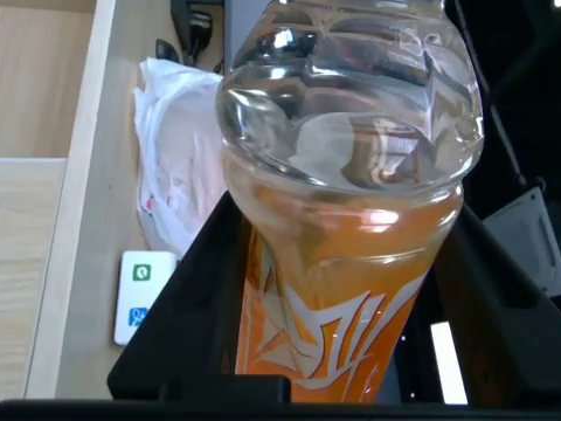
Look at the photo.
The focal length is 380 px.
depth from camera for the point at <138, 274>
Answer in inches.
About 14.9 in.
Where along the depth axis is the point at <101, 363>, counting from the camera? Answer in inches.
It's roughly 14.0 in from the lens.
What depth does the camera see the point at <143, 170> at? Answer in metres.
It's roughly 0.482 m from the lens.
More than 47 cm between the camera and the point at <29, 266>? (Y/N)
N
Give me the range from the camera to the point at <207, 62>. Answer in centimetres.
It's roughly 105.1 cm from the lens.
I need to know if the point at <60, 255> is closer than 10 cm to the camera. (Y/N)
N
